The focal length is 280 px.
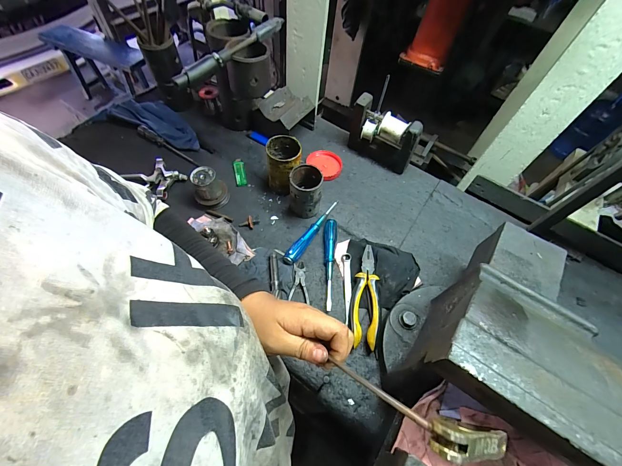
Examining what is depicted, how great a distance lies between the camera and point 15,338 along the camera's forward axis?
0.13m

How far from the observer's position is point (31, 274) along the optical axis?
14.3 cm

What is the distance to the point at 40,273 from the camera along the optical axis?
0.14 meters

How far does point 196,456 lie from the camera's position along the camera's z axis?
0.16m

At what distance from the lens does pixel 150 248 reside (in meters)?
0.21

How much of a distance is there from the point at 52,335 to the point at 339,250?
1.614 ft

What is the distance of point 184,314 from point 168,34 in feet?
2.44

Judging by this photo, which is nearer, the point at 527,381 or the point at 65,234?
the point at 65,234

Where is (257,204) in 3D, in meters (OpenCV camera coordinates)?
(-0.124, -0.067, 0.646)

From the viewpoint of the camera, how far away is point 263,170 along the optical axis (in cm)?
69.6

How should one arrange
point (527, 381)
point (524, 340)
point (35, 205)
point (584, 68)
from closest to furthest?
point (35, 205)
point (527, 381)
point (524, 340)
point (584, 68)

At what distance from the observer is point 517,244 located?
0.44 meters

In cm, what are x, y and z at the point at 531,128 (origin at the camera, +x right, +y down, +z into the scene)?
(51.6, -24.5, 64.6)

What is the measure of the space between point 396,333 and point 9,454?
1.495ft

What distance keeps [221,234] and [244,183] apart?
150mm

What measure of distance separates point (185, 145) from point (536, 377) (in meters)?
0.80

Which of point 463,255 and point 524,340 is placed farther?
point 463,255

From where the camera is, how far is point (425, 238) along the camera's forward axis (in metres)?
0.63

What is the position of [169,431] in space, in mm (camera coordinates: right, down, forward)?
(-82, 115, 160)

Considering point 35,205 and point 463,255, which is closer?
point 35,205

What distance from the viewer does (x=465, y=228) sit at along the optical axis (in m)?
0.65

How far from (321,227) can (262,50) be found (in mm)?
382

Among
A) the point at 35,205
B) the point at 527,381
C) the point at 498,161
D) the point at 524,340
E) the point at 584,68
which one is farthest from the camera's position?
the point at 498,161
